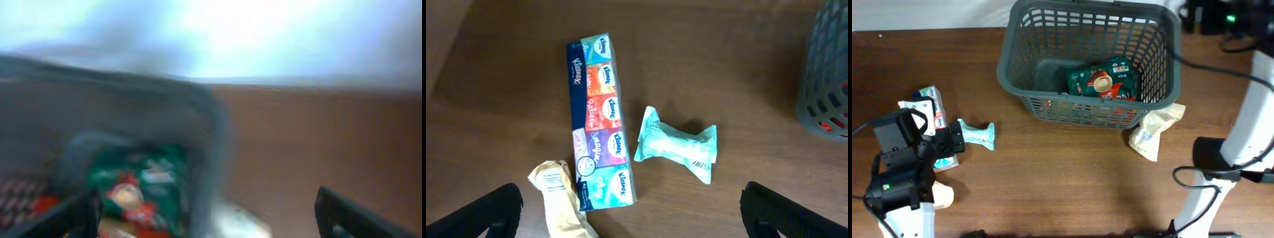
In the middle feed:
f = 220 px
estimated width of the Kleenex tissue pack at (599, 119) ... 2.9 inches
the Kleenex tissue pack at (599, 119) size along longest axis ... 10.3 inches
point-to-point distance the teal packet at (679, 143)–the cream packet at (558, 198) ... 6.9 inches
